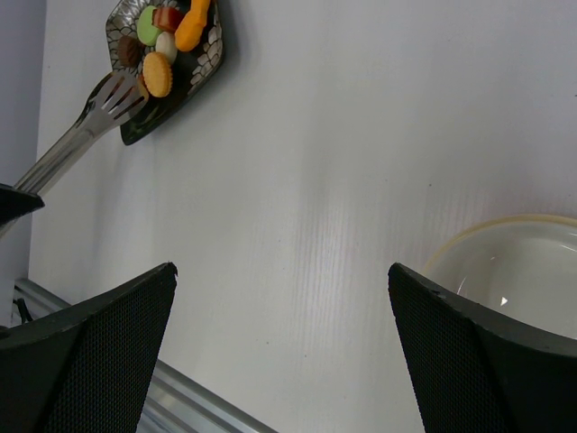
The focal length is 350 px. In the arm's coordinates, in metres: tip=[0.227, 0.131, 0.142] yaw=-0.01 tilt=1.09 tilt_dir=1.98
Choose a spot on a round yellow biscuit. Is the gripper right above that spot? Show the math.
Round yellow biscuit: pixel (157, 72)
Going straight down, the gripper lands at: (391, 258)
Gap right in the image ≈ -0.247 m
Gap up in the image ≈ 0.198 m
Image right, in the arm's axes = (cos(yaw), sin(yaw)) = (cos(-0.01), sin(-0.01)) = (1.000, -0.010)
Image up, in the arm's axes = (-sin(yaw), cos(yaw)) = (0.010, 1.000)
Move = gap right × image right + gap up × image up = -0.247 × (1.000, -0.010) + 0.198 × (0.010, 1.000) = (-0.245, 0.200) m
Target = tip + move = (0.227, 0.131) + (-0.245, 0.200) = (-0.018, 0.331) m
Distance to move = √((-0.245)² + 0.200²) = 0.316 m
Lined up (within 0.02 m)? 0.316 ≥ 0.02, so no
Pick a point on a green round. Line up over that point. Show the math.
Green round: pixel (147, 32)
Going straight down, the gripper lands at: (391, 258)
Gap right in the image ≈ -0.283 m
Gap up in the image ≈ 0.261 m
Image right, in the arm's axes = (cos(yaw), sin(yaw)) = (cos(-0.01), sin(-0.01)) = (1.000, -0.010)
Image up, in the arm's axes = (-sin(yaw), cos(yaw)) = (0.010, 1.000)
Move = gap right × image right + gap up × image up = -0.283 × (1.000, -0.010) + 0.261 × (0.010, 1.000) = (-0.280, 0.264) m
Target = tip + move = (0.227, 0.131) + (-0.280, 0.264) = (-0.053, 0.395) m
Distance to move = √((-0.280)² + 0.264²) = 0.385 m
Lined up before moving (within 0.02 m)? 0.385 ≥ 0.02, so no
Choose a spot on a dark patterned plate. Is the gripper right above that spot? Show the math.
Dark patterned plate: pixel (195, 67)
Going straight down, the gripper lands at: (391, 258)
Gap right in the image ≈ -0.207 m
Gap up in the image ≈ 0.200 m
Image right, in the arm's axes = (cos(yaw), sin(yaw)) = (cos(-0.01), sin(-0.01)) = (1.000, -0.010)
Image up, in the arm's axes = (-sin(yaw), cos(yaw)) = (0.010, 1.000)
Move = gap right × image right + gap up × image up = -0.207 × (1.000, -0.010) + 0.200 × (0.010, 1.000) = (-0.205, 0.202) m
Target = tip + move = (0.227, 0.131) + (-0.205, 0.202) = (0.022, 0.333) m
Distance to move = √((-0.205)² + 0.202²) = 0.288 m
Lined up (within 0.02 m)? 0.288 ≥ 0.02, so no
